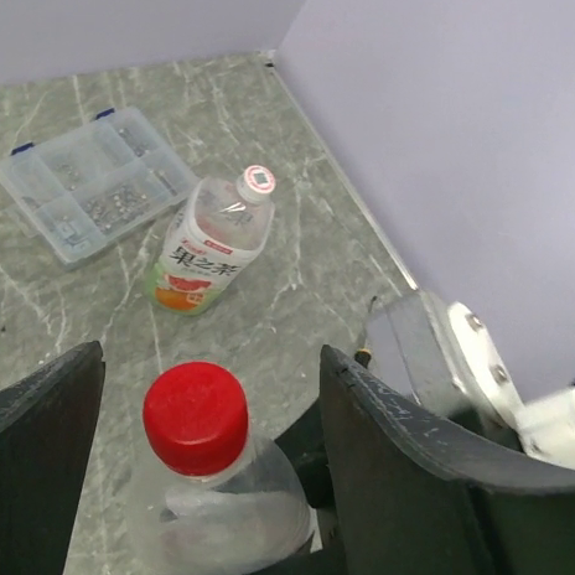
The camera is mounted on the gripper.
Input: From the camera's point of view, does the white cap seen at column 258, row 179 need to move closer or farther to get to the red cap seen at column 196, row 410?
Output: Closer.
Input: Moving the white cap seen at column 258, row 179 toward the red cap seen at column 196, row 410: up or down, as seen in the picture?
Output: Down.
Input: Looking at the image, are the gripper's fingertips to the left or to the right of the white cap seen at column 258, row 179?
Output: Left.
